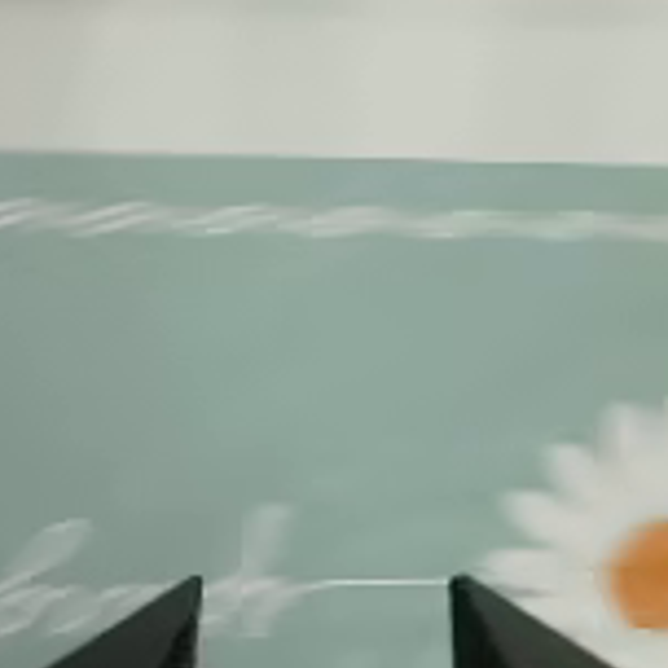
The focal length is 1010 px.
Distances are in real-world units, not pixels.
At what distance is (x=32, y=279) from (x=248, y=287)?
0.068 metres

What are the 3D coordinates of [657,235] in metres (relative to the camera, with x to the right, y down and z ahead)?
(0.104, -0.032, 0.330)

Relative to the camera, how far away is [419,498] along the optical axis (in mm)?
333

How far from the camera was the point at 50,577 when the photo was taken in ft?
1.078

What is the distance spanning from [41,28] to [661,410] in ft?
0.760

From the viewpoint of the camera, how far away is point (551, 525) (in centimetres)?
33.6

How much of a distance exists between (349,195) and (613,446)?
0.120 m

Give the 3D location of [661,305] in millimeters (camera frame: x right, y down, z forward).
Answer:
(107, -9, 332)

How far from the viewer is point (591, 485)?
0.336 meters

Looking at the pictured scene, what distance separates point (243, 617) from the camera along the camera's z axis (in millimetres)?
333

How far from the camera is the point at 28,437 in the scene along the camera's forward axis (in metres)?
0.324

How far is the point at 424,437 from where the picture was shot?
331 mm

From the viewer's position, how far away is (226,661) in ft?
1.096

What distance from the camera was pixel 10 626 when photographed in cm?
32.9

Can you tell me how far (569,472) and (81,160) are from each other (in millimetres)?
188

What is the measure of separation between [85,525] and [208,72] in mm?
151

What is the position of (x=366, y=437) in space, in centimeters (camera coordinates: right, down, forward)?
(1.1, 3.4, 33.0)
